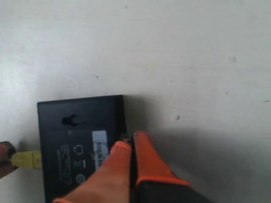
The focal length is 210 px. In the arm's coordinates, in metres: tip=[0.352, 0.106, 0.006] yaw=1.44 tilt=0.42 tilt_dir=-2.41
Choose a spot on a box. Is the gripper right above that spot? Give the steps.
Box: at (80, 139)
Spot straight below the gripper: (144, 136)
Gap right in the image: about -0.033 m
Gap up in the image: about 0.003 m
Image right, in the arm's axes = (cos(yaw), sin(yaw)) = (cos(1.44), sin(1.44)) = (0.130, 0.991)
Image up, in the arm's axes = (-sin(yaw), cos(yaw)) = (-0.991, 0.130)
Move = gap right * image right + gap up * image up = -0.033 * (0.130, 0.991) + 0.003 * (-0.991, 0.130) = (-0.007, -0.032) m
Goal = tip + move = (0.352, 0.106) + (-0.007, -0.032) = (0.345, 0.074) m
Distance to move = sqrt((-0.007)^2 + (-0.032)^2) = 0.033 m
Lined up (within 0.02 m)? 0.033 >= 0.02, so no
